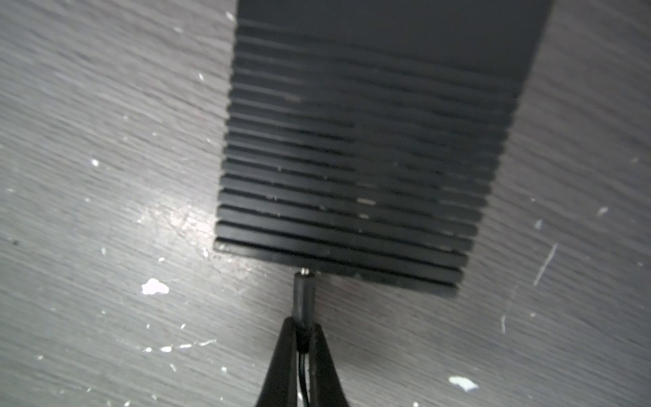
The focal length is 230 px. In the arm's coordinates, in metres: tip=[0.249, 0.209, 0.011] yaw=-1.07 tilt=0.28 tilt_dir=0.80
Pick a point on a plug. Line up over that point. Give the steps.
Plug: pixel (302, 292)
Spot straight below the gripper: (310, 332)
Gap right in the image ≈ -0.001 m
Gap up in the image ≈ 0.022 m
Image right, in the arm's axes = (cos(yaw), sin(yaw)) = (cos(-1.07), sin(-1.07)) = (0.480, -0.877)
Image up, in the arm's axes = (-sin(yaw), cos(yaw)) = (0.877, 0.480)
Move = gap right × image right + gap up × image up = -0.001 × (0.480, -0.877) + 0.022 × (0.877, 0.480) = (0.019, 0.011) m
New position = tip + move = (0.249, 0.209) + (0.019, 0.011) = (0.268, 0.220) m
Length of the move = √(0.019² + 0.011²) = 0.022 m
Already lined up (within 0.02 m)? 0.022 ≥ 0.02, so no
